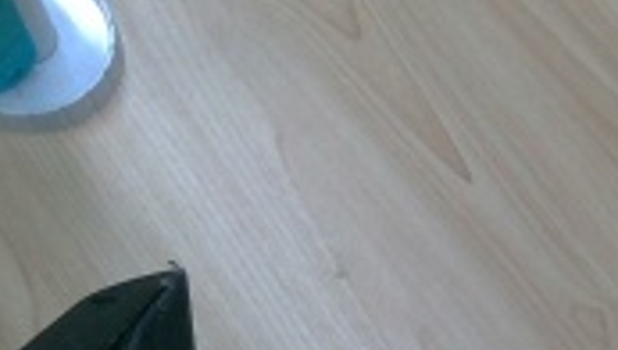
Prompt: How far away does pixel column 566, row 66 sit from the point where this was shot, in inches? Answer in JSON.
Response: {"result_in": 12.7}

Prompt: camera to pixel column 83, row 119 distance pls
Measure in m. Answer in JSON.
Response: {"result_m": 0.293}

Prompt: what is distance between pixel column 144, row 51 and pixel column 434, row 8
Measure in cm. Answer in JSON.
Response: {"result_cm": 11.4}

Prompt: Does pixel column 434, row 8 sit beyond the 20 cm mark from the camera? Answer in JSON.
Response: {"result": true}

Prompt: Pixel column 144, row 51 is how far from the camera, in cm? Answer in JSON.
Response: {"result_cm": 30.4}

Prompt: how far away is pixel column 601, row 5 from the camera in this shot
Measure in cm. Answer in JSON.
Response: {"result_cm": 33.3}

